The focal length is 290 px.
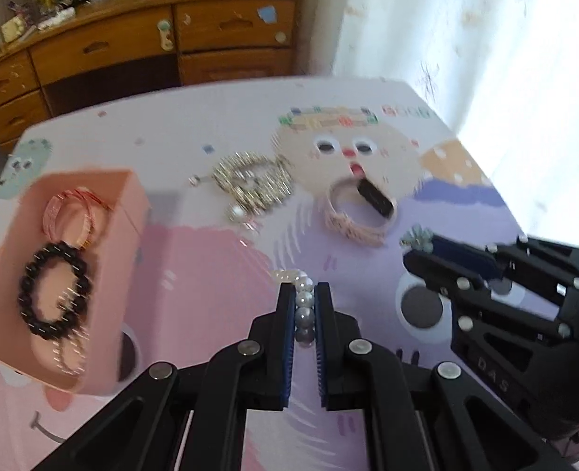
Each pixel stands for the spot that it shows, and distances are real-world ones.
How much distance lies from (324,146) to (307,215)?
0.099 meters

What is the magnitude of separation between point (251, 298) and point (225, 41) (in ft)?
2.440

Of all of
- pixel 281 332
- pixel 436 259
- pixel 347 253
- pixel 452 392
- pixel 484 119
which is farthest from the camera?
pixel 484 119

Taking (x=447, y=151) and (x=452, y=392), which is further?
(x=447, y=151)

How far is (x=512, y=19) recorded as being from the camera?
7.62 inches

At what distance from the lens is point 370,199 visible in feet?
0.870

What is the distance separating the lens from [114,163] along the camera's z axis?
0.275 meters

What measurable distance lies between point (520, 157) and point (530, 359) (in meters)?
0.279

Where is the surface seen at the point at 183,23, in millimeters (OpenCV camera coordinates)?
(-294, -552, 576)

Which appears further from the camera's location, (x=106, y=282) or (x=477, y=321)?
(x=106, y=282)

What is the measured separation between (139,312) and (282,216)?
0.483ft

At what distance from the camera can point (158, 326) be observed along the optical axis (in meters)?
0.194

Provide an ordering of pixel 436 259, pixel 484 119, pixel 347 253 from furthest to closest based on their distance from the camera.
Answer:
1. pixel 484 119
2. pixel 347 253
3. pixel 436 259

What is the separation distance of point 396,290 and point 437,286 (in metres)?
0.077

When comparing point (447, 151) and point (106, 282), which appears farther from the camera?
point (447, 151)

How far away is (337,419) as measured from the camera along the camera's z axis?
169 millimetres

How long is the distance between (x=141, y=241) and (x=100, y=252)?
42 millimetres

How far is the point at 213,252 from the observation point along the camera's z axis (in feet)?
0.759

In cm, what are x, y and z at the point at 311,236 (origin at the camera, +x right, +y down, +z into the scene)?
(1.9, 0.1, 24.7)

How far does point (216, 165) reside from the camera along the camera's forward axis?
0.925ft

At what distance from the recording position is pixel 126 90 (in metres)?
0.700

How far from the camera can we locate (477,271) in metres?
0.147

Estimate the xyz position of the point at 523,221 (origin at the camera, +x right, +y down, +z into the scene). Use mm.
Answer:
(285, -11, 268)
